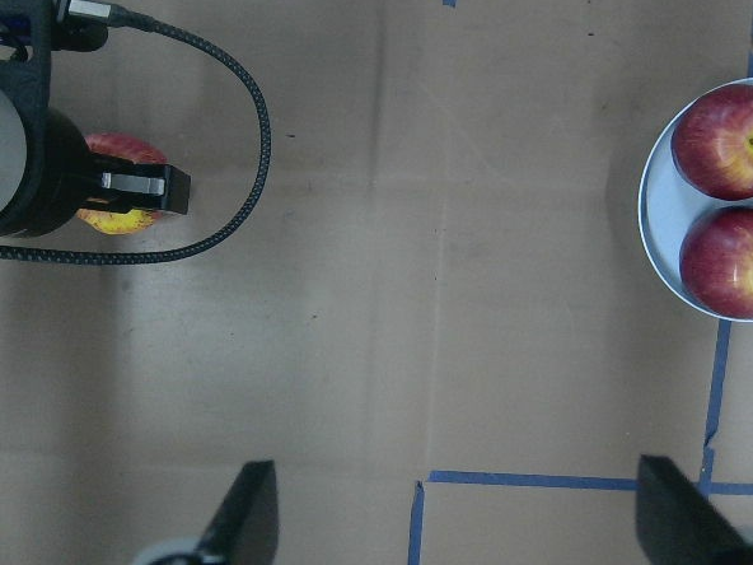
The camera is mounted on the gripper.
Operator: Vertical misalignment, gripper frame, to the apple at x=735, y=139: how much and which way? I need it in cm. Answer in JSON. Count up as positive.
Robot: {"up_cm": 11}
Operator: Forward distance along the gripper's axis, fingertips to the apple at x=735, y=139? I need it in cm. Answer in JSON.
Robot: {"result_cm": 24}
Operator: What left-right shift would put the TCP in line with the apple at x=735, y=139? I need it in cm. Answer in JSON. Use signs: + is right.
Robot: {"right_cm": 20}
